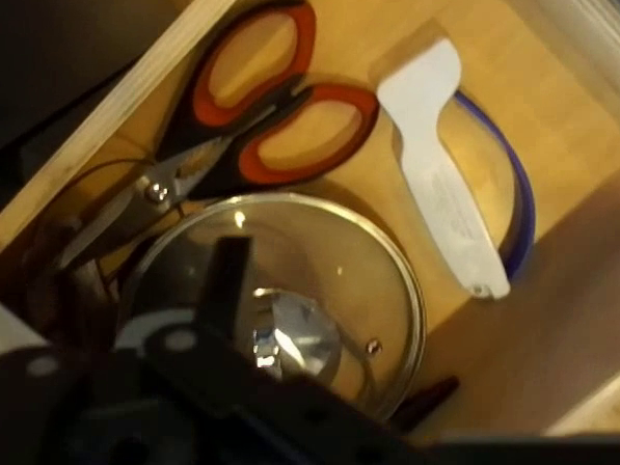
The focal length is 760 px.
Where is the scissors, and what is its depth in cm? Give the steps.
Location: (217, 133)
Endpoints: (56, 258), (303, 79)
Size in the image = sqrt((303 - 56)^2 + (258 - 79)^2) = 305 px
Physical size: about 17.1 cm
Depth = focal length * physical size / size in the image = 760 * 17.1 / 305 = 42.6 cm
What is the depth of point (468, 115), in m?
0.409
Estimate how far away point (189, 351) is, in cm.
11.2
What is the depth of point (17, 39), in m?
0.568
